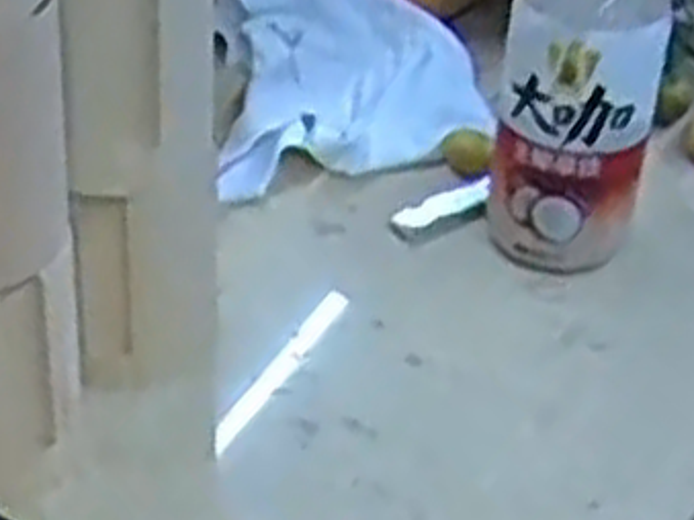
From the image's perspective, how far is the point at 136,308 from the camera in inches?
24.47

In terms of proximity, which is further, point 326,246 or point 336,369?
point 326,246

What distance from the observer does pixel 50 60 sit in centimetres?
52.4

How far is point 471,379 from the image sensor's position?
657mm

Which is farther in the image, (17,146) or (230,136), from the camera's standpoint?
(230,136)

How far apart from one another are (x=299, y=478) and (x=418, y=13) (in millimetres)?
353

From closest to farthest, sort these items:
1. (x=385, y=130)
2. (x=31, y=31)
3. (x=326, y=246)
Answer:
1. (x=31, y=31)
2. (x=326, y=246)
3. (x=385, y=130)

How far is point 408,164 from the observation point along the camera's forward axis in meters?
0.78

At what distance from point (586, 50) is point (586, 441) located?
0.16 meters

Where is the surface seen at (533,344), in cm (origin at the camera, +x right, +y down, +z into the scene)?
(8.1, 3.7, 67.6)

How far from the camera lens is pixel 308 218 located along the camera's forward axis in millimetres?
750

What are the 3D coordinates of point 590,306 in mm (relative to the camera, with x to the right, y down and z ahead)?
(110, 21, 701)

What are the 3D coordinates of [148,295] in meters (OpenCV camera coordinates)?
(-0.080, 0.014, 0.621)

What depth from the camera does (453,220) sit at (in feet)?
2.42

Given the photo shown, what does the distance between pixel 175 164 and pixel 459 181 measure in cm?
21.3

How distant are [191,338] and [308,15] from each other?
26.7 cm

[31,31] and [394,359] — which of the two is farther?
[394,359]

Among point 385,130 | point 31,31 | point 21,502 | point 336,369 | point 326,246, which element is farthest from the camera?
point 385,130

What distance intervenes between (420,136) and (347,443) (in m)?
0.23

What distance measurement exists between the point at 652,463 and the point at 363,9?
0.35 meters

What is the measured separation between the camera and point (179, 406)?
0.64 m

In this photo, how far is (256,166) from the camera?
76.7cm

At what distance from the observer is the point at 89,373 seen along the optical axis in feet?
2.04
